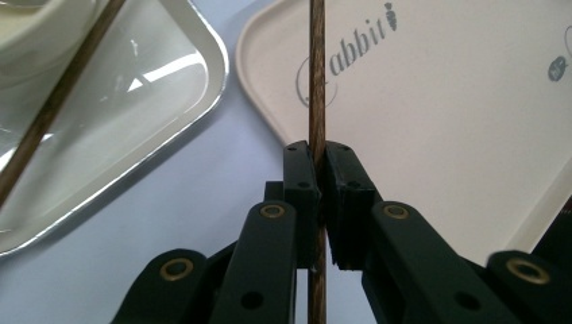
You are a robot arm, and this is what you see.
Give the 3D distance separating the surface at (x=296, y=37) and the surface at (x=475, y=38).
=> about 6.4 in
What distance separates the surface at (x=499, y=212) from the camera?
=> about 9.7 in
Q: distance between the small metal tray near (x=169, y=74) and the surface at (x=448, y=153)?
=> about 8.1 in
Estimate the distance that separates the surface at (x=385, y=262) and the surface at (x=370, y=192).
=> about 0.7 in
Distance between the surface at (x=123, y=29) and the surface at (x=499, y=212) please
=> about 12.0 in
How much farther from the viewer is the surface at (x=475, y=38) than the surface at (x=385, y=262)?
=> about 6.7 in
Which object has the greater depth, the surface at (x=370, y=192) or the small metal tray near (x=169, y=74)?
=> the small metal tray near (x=169, y=74)
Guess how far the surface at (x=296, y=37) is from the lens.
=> about 7.2 in
